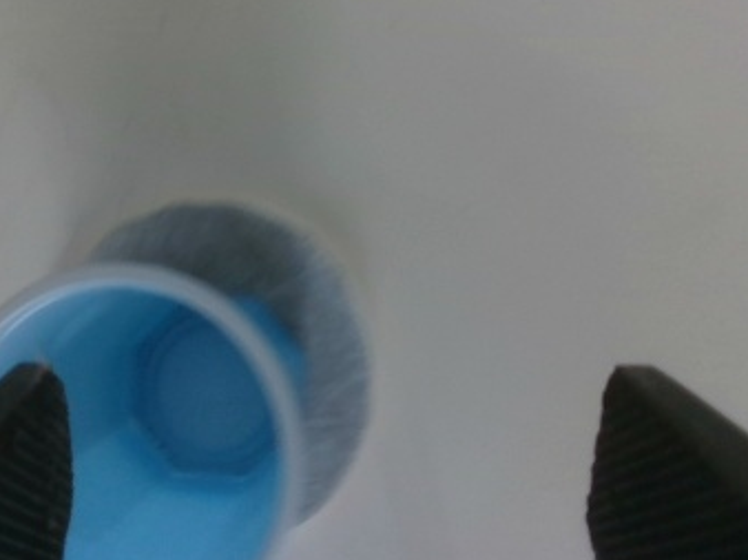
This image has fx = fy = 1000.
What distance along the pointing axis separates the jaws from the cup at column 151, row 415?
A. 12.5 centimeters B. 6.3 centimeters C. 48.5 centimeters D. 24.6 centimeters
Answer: A
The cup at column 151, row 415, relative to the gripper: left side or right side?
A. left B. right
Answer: A
